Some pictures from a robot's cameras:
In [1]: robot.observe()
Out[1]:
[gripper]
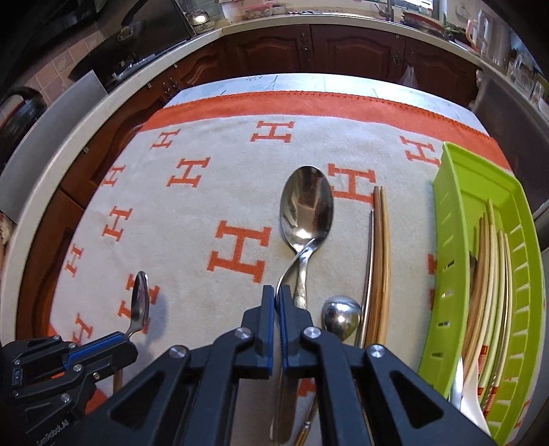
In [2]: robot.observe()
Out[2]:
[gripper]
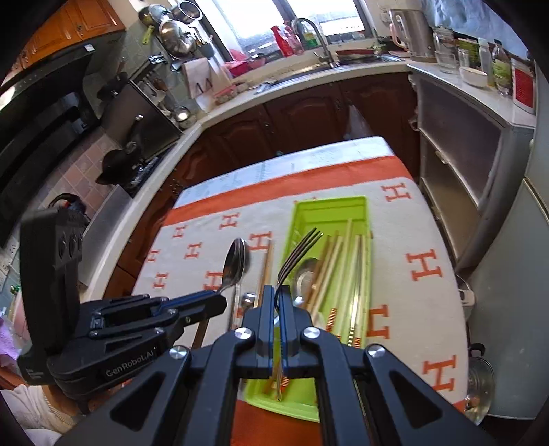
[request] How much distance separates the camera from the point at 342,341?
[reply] Maybe 22.4 centimetres.
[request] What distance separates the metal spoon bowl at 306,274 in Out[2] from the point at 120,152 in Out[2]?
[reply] Estimated: 88.0 centimetres.
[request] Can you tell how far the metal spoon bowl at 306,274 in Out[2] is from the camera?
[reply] That's 29.4 centimetres.
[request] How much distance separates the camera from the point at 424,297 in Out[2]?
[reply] Somewhere near 21.1 centimetres.
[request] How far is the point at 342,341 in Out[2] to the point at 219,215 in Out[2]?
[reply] Just about 39.4 centimetres.
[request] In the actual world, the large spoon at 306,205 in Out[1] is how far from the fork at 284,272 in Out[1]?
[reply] About 5.1 centimetres.
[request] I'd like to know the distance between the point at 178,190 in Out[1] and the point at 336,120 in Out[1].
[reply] Straight line: 20.1 centimetres.
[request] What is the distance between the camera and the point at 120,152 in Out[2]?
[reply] The point at 120,152 in Out[2] sits about 65.1 centimetres away.
